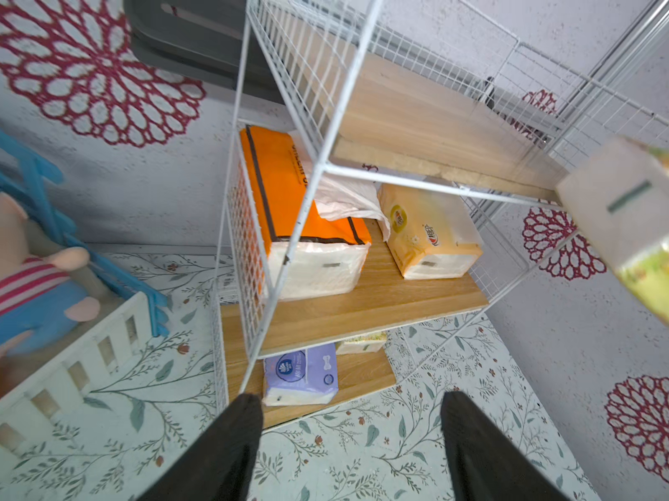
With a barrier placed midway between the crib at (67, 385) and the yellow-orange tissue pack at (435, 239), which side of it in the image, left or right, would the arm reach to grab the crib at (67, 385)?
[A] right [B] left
B
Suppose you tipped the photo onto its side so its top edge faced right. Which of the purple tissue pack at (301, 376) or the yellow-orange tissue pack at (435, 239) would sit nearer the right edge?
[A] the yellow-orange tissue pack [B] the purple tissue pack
A
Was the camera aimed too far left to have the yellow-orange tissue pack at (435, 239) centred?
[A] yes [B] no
A
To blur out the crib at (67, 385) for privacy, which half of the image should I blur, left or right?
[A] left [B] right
A
